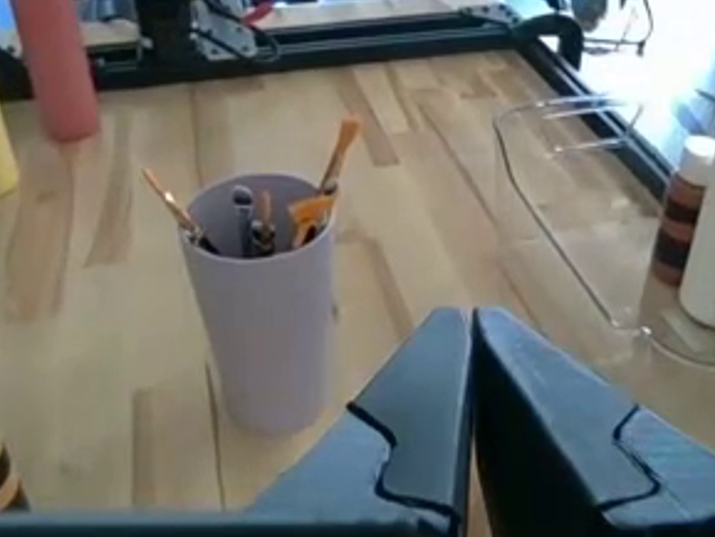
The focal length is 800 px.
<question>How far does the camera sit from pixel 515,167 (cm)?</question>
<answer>Approximately 66.7 cm</answer>
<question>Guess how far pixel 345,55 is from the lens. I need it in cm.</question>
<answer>Approximately 82.8 cm</answer>
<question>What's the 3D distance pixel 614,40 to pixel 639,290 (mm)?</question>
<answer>Approximately 2461 mm</answer>
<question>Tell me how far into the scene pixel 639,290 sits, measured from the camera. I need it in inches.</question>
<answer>Approximately 21.3 in</answer>
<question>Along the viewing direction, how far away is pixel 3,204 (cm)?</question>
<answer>Approximately 63.9 cm</answer>
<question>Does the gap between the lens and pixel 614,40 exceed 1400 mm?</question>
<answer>Yes</answer>
